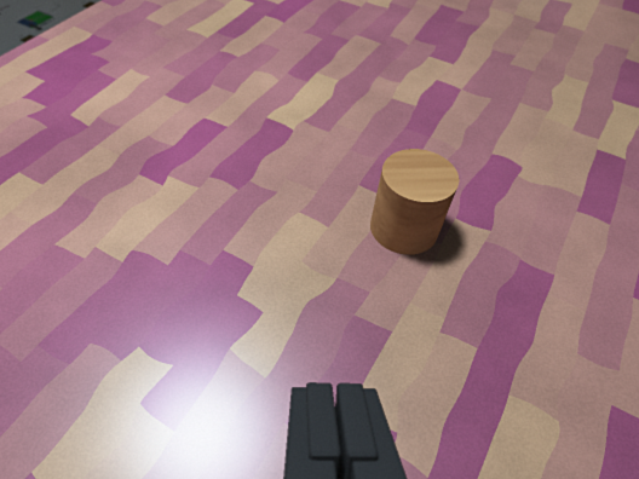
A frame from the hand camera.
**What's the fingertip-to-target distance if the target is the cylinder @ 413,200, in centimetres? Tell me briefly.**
Measured from the fingertips, the cylinder @ 413,200 is 7.9 cm away.

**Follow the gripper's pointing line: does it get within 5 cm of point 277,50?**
nope

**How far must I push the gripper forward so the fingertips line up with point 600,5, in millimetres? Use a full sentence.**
The along-axis distance from the fingertips to point 600,5 works out to 247 mm.

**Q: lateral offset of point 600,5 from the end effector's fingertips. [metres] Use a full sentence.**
Measured sideways from the fingers, the position of point 600,5 is 0.179 m right.

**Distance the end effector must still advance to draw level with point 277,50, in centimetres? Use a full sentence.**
To be level with point 277,50, the gripper must still advance 19.5 cm.

